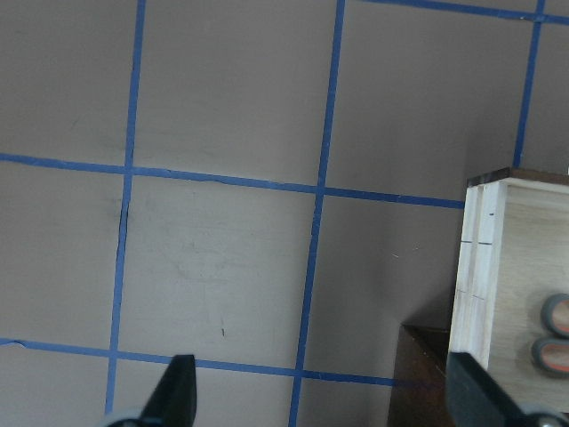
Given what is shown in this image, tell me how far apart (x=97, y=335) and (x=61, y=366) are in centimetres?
6.3

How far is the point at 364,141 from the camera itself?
20.29 inches

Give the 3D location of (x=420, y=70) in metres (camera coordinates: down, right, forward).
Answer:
(-0.176, 0.163, 0.509)

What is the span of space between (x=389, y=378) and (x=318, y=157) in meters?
0.302

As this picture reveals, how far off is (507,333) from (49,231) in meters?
0.542

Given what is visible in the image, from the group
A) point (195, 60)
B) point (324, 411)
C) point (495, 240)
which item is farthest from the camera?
point (324, 411)

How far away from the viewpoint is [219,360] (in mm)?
536

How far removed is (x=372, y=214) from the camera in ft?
1.713

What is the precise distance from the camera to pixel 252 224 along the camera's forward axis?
0.523 metres

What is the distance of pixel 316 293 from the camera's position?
1.737 feet

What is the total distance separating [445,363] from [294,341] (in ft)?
0.622

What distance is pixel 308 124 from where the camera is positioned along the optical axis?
51.4 cm

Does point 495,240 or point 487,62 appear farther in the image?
point 487,62

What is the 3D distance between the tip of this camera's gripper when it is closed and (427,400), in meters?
0.336

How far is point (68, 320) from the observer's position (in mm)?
530

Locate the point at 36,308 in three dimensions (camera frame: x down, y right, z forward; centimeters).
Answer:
(12.3, -32.6, 52.9)

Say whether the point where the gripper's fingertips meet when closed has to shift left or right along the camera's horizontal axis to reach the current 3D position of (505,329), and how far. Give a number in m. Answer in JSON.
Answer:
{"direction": "right", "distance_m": 0.204}

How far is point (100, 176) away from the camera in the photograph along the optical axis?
51.8cm

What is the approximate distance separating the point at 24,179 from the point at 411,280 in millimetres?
508

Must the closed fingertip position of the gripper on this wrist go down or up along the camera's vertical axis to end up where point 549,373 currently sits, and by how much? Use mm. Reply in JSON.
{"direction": "down", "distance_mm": 100}

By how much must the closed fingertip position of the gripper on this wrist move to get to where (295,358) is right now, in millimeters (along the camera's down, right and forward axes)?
(131, -2, 375)

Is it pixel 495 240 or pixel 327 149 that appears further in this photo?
pixel 327 149

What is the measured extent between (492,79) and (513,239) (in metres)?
0.218

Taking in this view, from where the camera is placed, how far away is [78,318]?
0.530 m

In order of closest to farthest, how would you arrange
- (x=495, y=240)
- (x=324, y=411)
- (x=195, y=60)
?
(x=495, y=240)
(x=195, y=60)
(x=324, y=411)

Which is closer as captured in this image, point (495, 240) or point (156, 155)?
point (495, 240)

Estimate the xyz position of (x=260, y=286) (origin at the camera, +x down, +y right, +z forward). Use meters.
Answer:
(0.095, -0.035, 0.529)
